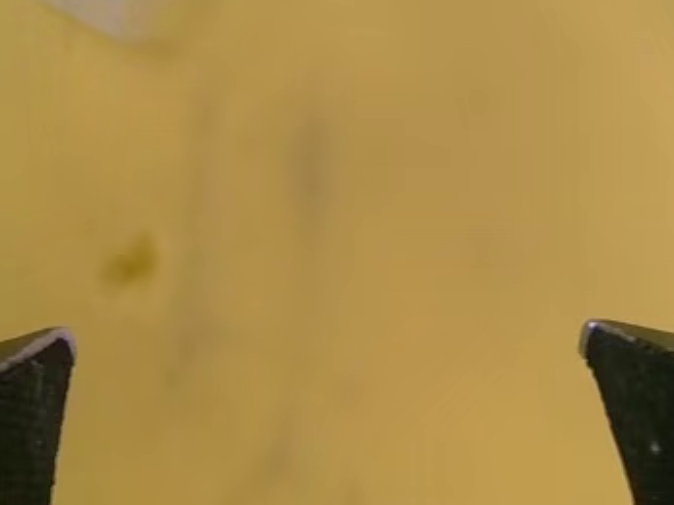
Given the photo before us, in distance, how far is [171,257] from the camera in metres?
0.193

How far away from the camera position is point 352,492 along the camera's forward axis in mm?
174

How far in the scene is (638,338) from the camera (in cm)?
9.4

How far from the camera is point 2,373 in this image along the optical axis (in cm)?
7.6

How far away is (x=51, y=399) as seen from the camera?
9.2 cm

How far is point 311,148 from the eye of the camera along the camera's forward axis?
214 millimetres

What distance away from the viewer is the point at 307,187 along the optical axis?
8.24 inches

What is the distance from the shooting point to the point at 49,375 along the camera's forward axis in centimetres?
9.2

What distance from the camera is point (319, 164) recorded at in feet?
0.698
